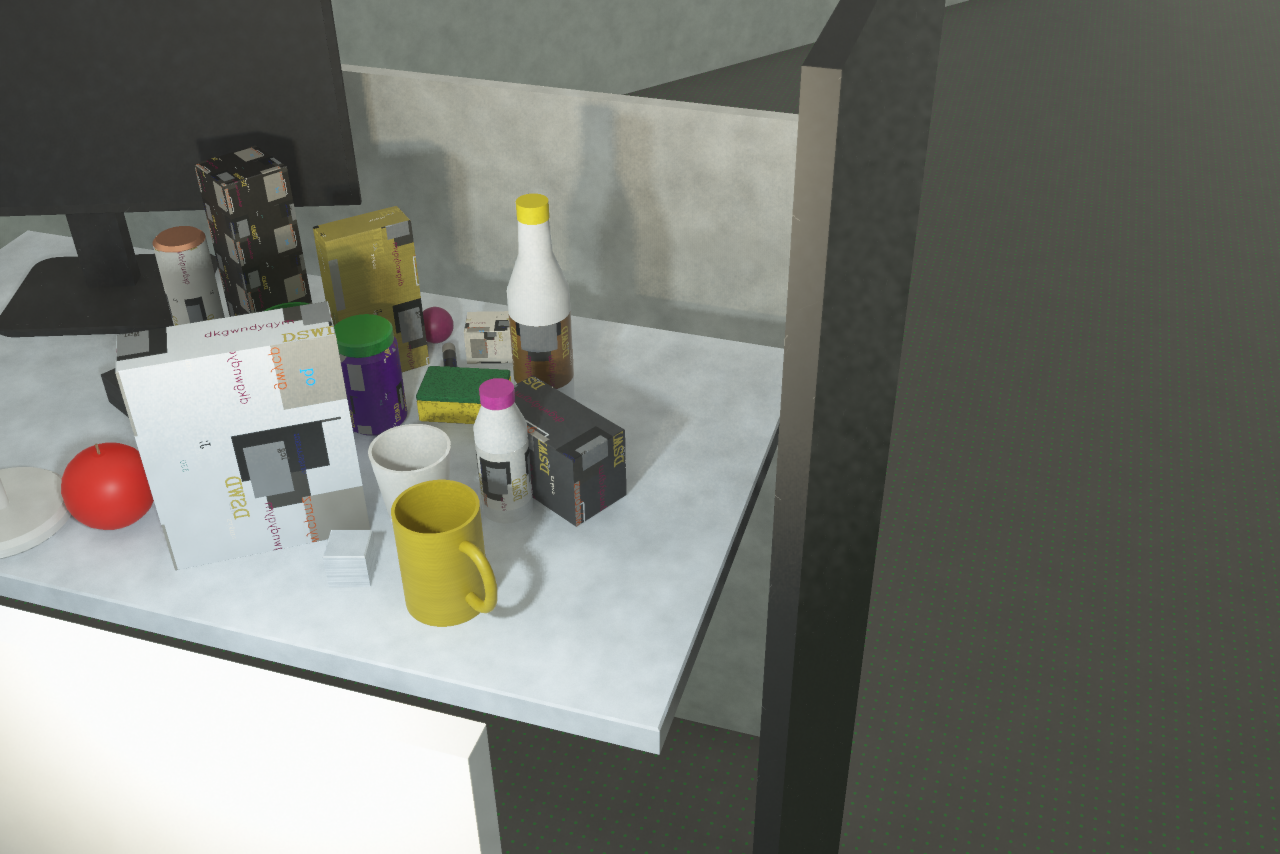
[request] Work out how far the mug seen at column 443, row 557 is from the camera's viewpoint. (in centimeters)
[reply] Close to 103 centimetres.
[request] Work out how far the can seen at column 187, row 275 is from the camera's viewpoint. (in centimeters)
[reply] Close to 135 centimetres.
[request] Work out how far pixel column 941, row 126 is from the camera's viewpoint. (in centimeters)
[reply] Close to 396 centimetres.
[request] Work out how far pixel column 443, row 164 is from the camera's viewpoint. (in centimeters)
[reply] Close to 163 centimetres.
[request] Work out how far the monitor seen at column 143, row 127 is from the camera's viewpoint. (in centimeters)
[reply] Close to 139 centimetres.
